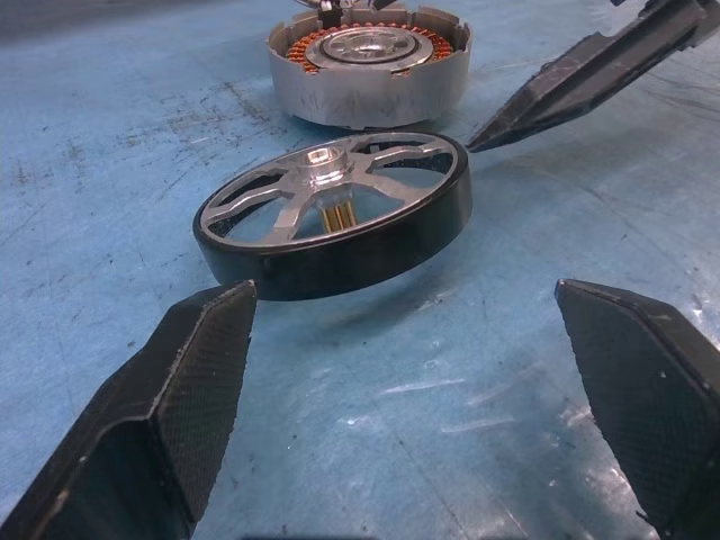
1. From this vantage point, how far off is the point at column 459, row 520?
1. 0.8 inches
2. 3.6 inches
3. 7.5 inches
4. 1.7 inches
2
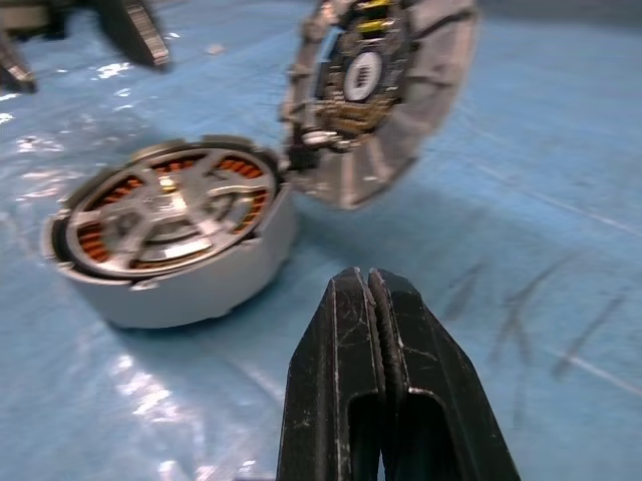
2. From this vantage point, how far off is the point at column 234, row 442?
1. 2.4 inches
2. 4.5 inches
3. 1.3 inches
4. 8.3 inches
2
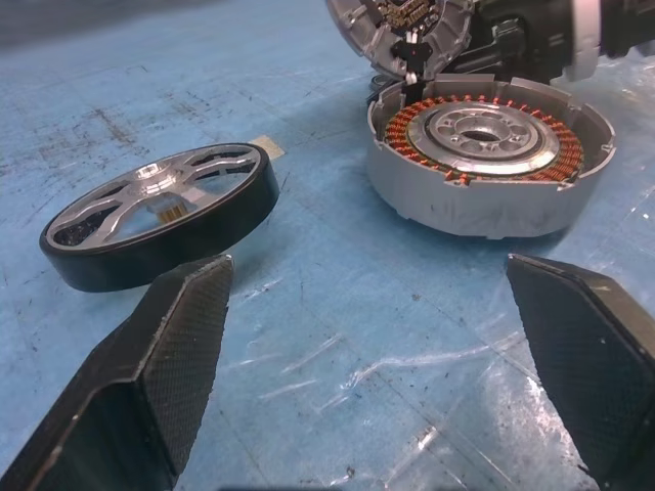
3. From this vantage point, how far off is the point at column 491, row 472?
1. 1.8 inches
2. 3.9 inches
2
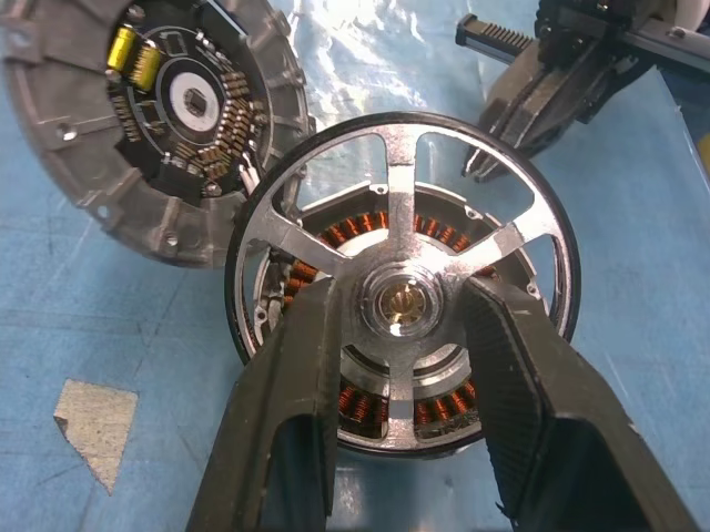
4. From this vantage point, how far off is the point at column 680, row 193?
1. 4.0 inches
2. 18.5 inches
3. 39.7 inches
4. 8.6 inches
4
